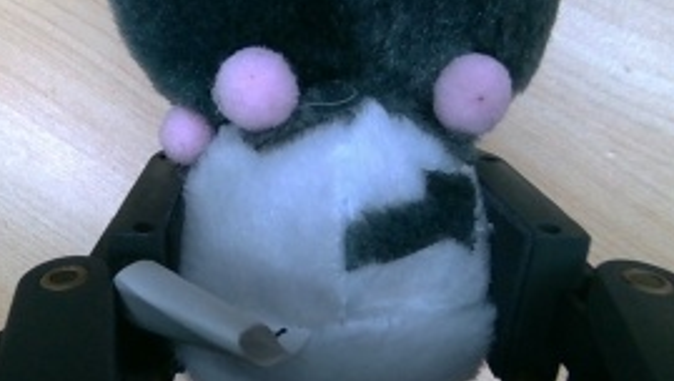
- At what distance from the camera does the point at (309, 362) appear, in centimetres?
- 6.4 centimetres from the camera.
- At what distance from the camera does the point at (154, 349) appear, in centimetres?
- About 7.2 centimetres from the camera.
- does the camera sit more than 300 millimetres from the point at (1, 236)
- No.
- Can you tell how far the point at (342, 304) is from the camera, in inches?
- Close to 2.4 inches.
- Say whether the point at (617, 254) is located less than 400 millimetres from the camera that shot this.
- Yes.
